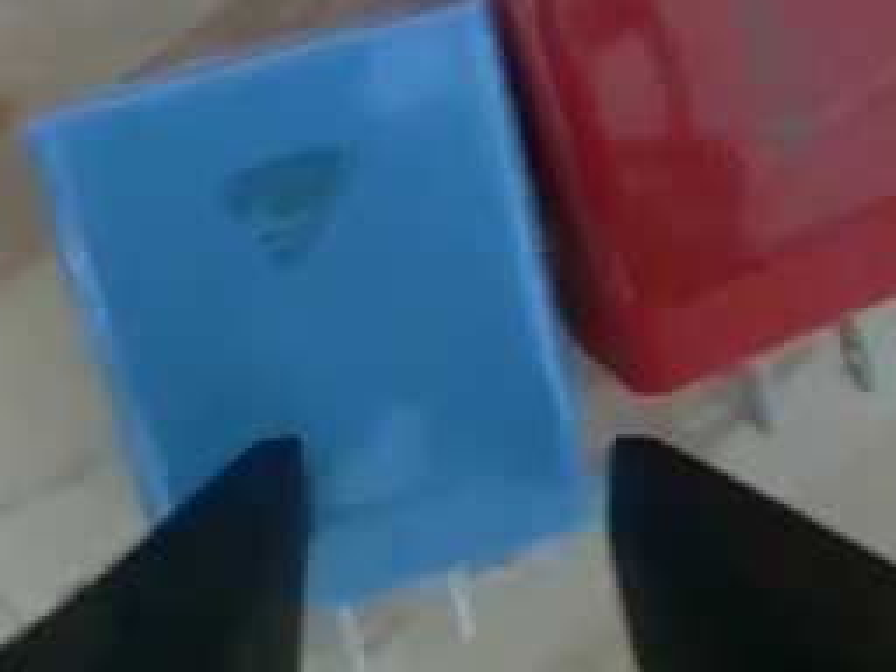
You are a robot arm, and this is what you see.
Q: What's the actual width across the blue charger? Measure in metres.
A: I'd put it at 0.043 metres.
Q: please estimate depth for the blue charger
Measure in metres.
A: Roughly 0.105 metres.
